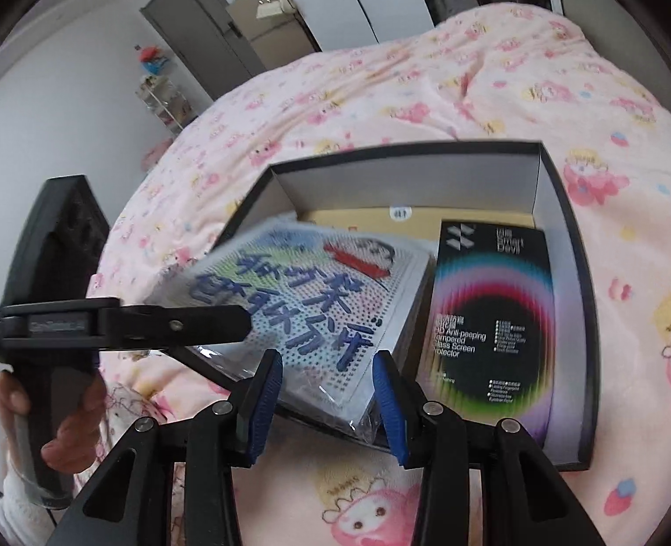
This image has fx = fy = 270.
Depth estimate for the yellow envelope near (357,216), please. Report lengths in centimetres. 31.4 centimetres
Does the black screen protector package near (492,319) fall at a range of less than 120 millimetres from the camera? nope
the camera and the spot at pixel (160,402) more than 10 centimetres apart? yep
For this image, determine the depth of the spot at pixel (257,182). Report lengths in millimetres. 290 millimetres
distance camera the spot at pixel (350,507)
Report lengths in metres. 0.141 metres
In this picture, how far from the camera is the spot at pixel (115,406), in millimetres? 217 millimetres
